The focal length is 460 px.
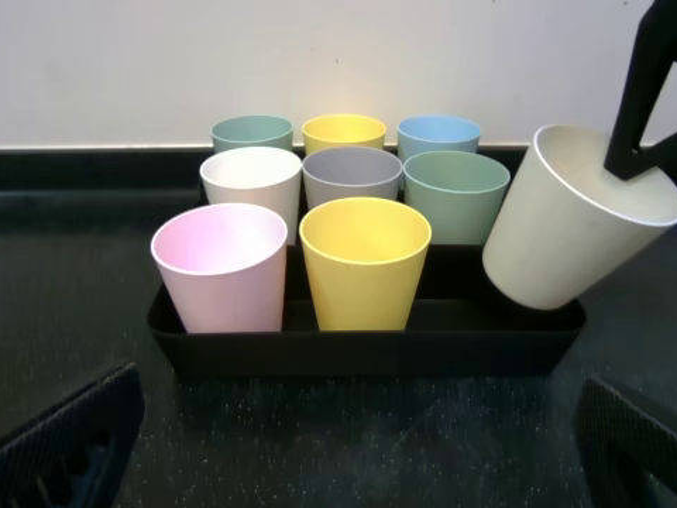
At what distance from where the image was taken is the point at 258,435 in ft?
0.816

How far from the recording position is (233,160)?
35.4 centimetres

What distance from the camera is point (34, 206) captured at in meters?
0.463

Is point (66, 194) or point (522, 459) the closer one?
point (522, 459)

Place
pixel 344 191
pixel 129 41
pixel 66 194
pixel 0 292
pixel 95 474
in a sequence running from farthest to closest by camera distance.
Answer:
pixel 66 194 → pixel 129 41 → pixel 0 292 → pixel 344 191 → pixel 95 474

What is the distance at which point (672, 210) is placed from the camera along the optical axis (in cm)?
21.7

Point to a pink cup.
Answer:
(219,267)

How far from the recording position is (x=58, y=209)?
1.503 ft

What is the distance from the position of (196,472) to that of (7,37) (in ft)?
1.421

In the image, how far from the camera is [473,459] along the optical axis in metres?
0.237

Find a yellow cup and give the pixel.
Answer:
[367, 263]

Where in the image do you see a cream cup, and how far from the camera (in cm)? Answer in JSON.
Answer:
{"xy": [578, 226], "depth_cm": 20.9}

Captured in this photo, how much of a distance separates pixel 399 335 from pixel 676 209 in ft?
0.482

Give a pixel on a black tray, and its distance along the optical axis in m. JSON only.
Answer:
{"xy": [357, 346], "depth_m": 0.259}

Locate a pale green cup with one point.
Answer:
(454, 191)

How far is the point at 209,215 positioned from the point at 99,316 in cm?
12.4

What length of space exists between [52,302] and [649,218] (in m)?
0.391

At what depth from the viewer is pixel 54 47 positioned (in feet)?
1.388

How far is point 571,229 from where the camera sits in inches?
8.35

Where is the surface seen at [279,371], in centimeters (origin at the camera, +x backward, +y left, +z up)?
(-27.3, 3.5, -7.1)

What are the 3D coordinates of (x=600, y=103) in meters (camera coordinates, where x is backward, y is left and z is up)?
(-0.455, -0.260, 0.150)

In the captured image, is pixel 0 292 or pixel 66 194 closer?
pixel 0 292
